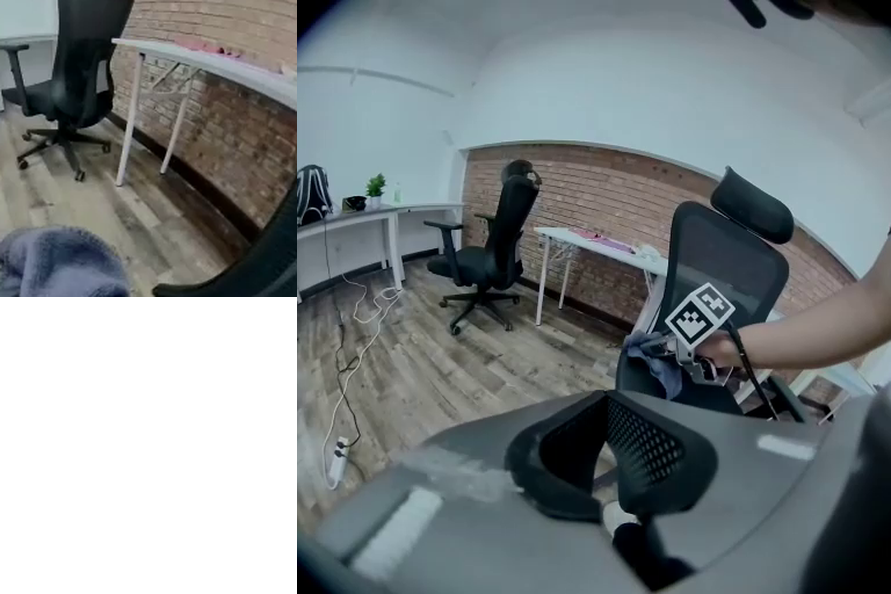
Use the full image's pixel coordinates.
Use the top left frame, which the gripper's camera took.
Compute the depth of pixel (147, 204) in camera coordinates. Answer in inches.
around 44.2in
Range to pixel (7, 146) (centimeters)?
around 127.0cm
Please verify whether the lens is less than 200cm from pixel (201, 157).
yep
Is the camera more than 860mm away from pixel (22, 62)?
yep
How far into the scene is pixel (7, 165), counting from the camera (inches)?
around 42.7in
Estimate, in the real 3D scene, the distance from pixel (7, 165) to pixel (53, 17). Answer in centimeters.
around 192.5cm
